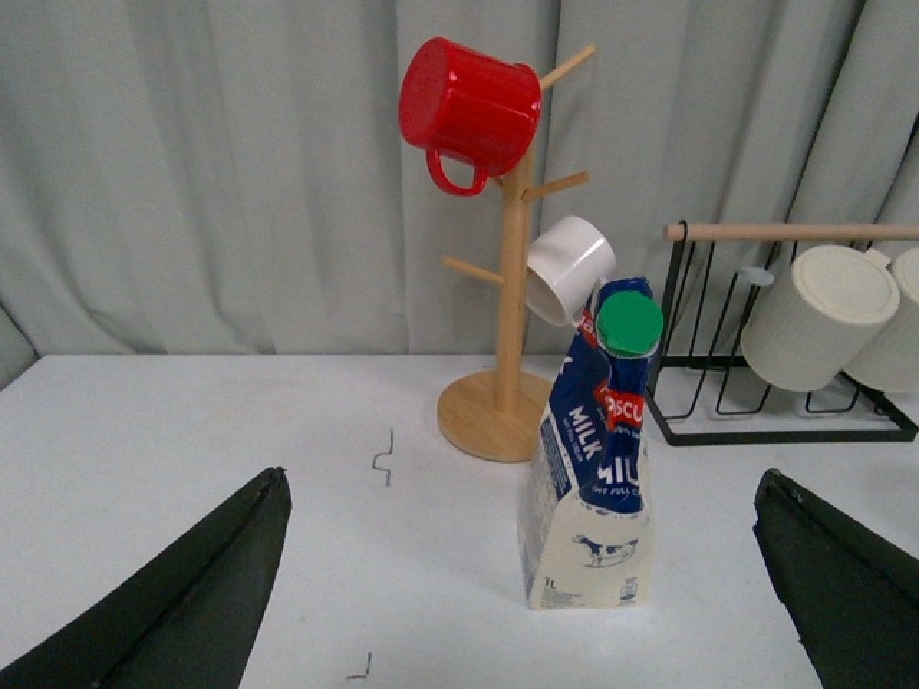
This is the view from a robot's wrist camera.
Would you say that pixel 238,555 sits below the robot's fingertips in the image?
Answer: Yes.
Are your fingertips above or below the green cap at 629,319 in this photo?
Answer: Below.
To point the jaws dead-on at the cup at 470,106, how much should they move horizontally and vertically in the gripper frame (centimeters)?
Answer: 0.2 cm left and 2.6 cm up.
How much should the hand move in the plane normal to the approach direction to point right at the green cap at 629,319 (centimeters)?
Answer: 7.0 cm right and 5.0 cm down.
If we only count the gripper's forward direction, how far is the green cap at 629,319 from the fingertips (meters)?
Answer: 0.161 m.
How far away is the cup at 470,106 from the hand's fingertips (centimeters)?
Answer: 29.5 cm.
